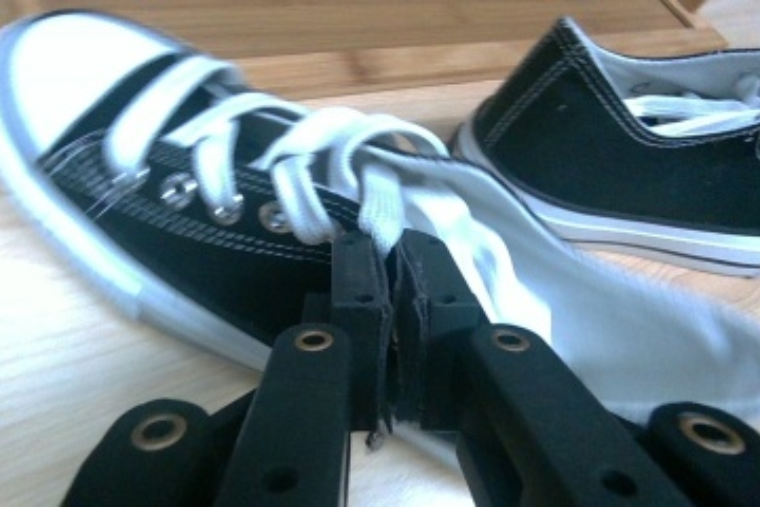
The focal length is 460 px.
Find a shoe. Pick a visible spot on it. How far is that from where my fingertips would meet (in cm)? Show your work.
Where the fingertips would meet: at (383, 280), depth ≈ 11.2 cm
Shoe: at (636, 144), depth ≈ 16.7 cm
Forward = object depth - fingertip depth = 16.7 - 11.2 = 5.5 cm
Right of the fingertips ≈ 9.8 cm
Down from the fingertips ≈ -4.6 cm
Total distance = √(forward² + right² + down²) = √(5.5² + 9.8² + (-4.6)²) = 12.1 cm
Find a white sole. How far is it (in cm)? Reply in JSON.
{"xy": [737, 256], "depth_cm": 21.4}
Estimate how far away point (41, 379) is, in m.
0.138
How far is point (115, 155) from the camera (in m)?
0.125
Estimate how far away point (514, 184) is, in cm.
18.2
